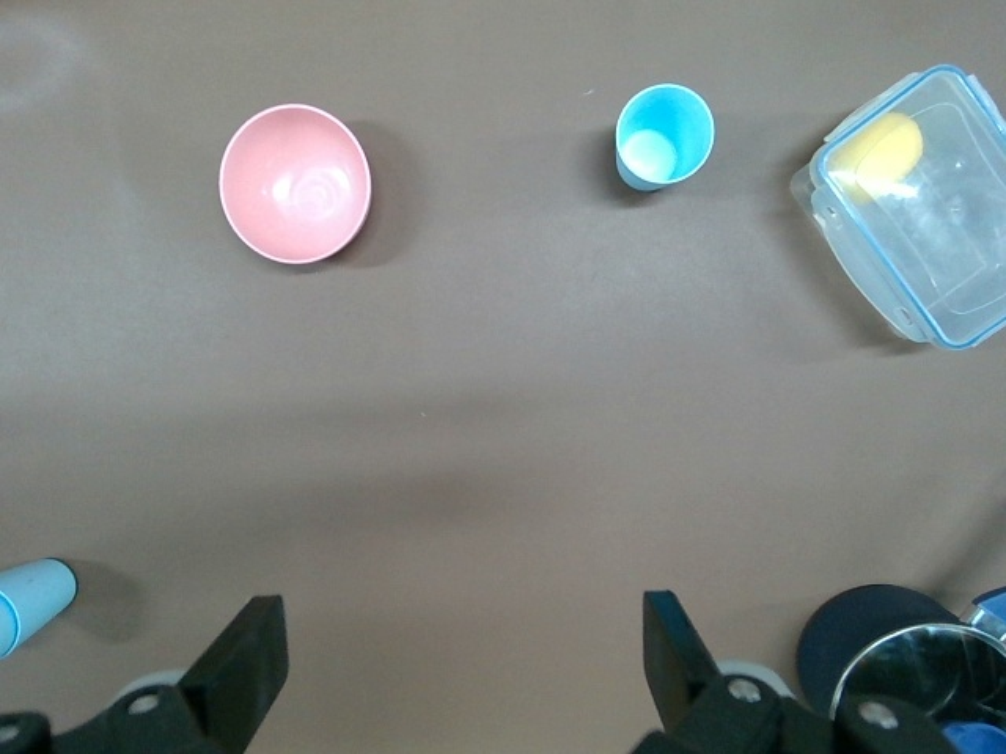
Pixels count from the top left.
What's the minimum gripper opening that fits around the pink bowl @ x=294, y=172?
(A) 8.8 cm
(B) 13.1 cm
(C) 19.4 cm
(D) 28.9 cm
(B)
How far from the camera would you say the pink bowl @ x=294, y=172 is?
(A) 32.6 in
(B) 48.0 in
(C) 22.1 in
(C)
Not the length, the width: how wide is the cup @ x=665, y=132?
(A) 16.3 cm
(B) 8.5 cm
(B)
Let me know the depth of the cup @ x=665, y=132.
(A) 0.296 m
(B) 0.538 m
(B)
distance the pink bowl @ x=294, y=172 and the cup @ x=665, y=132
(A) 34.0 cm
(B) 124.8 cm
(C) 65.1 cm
(A)
